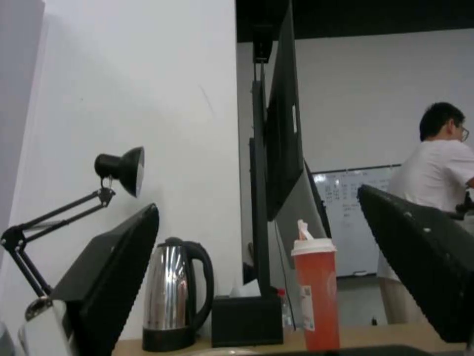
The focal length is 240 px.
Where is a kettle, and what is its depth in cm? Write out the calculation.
Location: (172, 320)
Opposite edges: (145, 293), (213, 298)
Size in the image = √((213 − 145)² + (298 − 293)²) = 68 px
Actual size ≈ 19.5 cm
Distance from the camera = focal length × actual size ÷ size in the image = 240 × 19.5 ÷ 68 = 68.8 cm
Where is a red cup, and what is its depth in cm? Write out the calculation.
Location: (313, 255)
Opposite edges: (300, 295), (336, 293)
Size in the image = √((336 − 300)² + (295 − 293)²) = 36 px
Actual size ≈ 6.4 cm
Distance from the camera = focal length × actual size ÷ size in the image = 240 × 6.4 ÷ 36 = 42.7 cm
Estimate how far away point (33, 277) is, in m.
0.61
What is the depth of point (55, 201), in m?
0.87
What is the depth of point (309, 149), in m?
2.90
